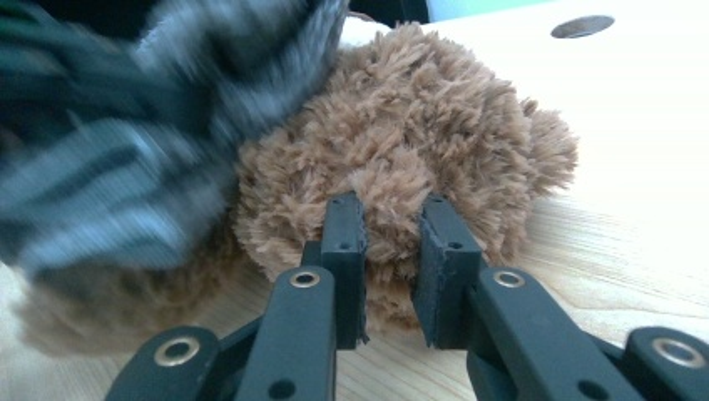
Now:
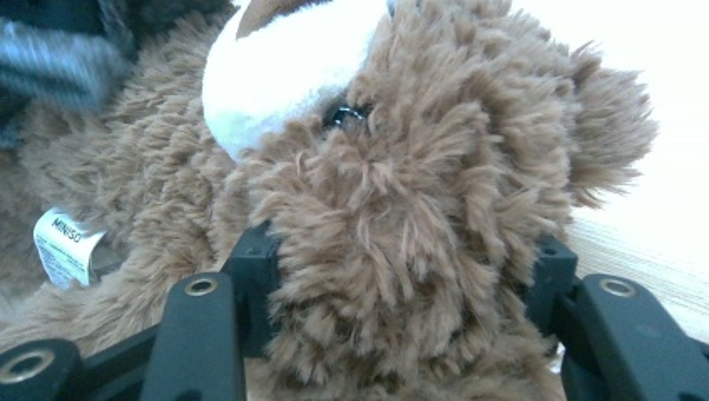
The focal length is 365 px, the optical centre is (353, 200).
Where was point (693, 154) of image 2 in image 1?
[633, 158]
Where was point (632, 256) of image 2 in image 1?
[577, 245]
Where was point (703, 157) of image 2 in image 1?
[641, 160]
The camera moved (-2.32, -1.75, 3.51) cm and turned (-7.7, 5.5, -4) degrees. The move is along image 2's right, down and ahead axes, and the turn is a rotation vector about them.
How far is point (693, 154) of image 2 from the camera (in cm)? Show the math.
Match in image 1: (633, 158)
Lens distortion: small
With the camera's turn undone = (633, 158) rotated by (7.7, -5.5, 4) degrees = (590, 130)
Disparity in x = 590 - 693 = -103 px
Pixels from centre = 590 - 353 = 237 px
Depth = (focal length * move right - pixels from centre * move ahead) / disparity = (365 * (-2.32) - 237 * 3.51) / (-103) = (-846.8 - 831.87) / (-103) = -1678.67 / (-103) = 16.3 cm
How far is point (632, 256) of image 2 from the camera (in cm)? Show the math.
Match in image 1: (577, 245)
Lens distortion: small
With the camera's turn undone = (577, 245) rotated by (7.7, -5.5, 4) degrees = (528, 208)
Disparity in x = 528 - 632 = -104 px
Pixels from centre = 528 - 353 = 175 px
Depth = (focal length * move right - pixels from centre * move ahead) / disparity = (365 * (-2.32) - 175 * 3.51) / (-104) = (-846.8 - 614.25) / (-104) = -1461.05 / (-104) = 14.0 cm
